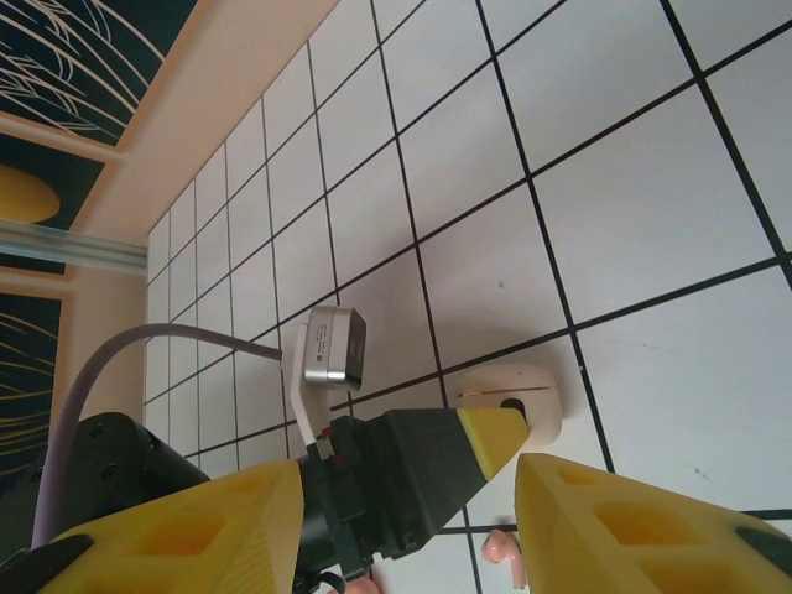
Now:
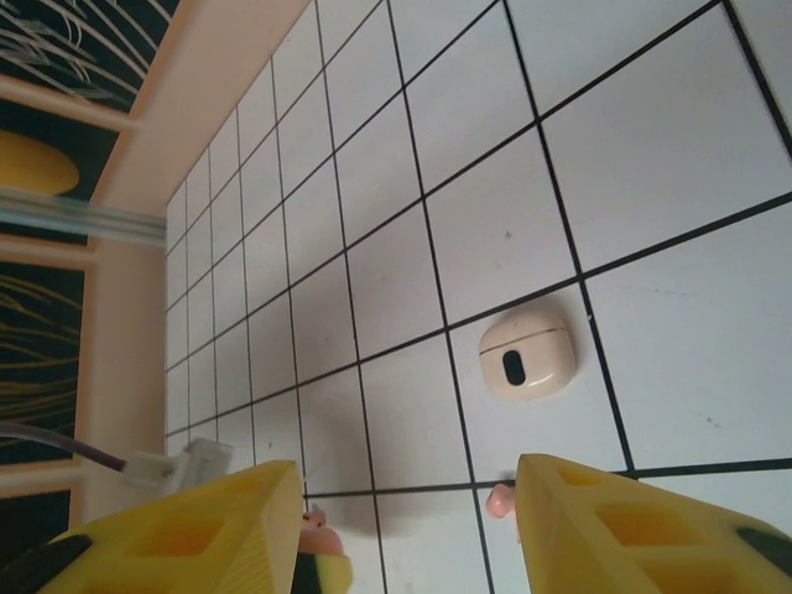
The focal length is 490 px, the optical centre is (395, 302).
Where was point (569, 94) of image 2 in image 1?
[559, 154]
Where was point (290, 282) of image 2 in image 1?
[279, 319]
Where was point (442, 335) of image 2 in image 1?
[435, 380]
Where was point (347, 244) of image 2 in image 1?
[338, 284]
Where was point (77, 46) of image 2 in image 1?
[67, 81]
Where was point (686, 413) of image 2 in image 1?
[676, 464]
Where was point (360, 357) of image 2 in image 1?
[352, 397]
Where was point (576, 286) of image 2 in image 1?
[567, 337]
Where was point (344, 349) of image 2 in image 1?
hidden
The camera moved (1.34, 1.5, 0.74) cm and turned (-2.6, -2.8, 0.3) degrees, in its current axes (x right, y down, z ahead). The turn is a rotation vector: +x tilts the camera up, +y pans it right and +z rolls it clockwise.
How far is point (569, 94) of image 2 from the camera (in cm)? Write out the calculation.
In image 1: (559, 154)
Lens distortion: small
Corrected for the turn = (559, 154) rotated by (2.6, 2.8, -0.3) degrees = (588, 126)
Parallax in y = 126 − 94 = 32 px
Pixels from centre = 126 − 302 = -176 px
Depth = (focal length × move down − pixels from centre × move ahead) ÷ parallax = (490 × 1.5 − (-176) × 0.74) ÷ 32 = (735 − (-130.24)) ÷ 32 = 865.24 ÷ 32 = 27.0 cm
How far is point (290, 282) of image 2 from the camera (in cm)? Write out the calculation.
In image 1: (279, 319)
Lens distortion: small
Corrected for the turn = (279, 319) rotated by (2.6, 2.8, -0.3) degrees = (304, 297)
Parallax in y = 297 − 282 = 15 px
Pixels from centre = 297 − 302 = -5 px
Depth = (focal length × move down − pixels from centre × move ahead) ÷ parallax = (490 × 1.5 − (-5) × 0.74) ÷ 15 = (735 − (-3.7)) ÷ 15 = 738.7 ÷ 15 = 49.2 cm
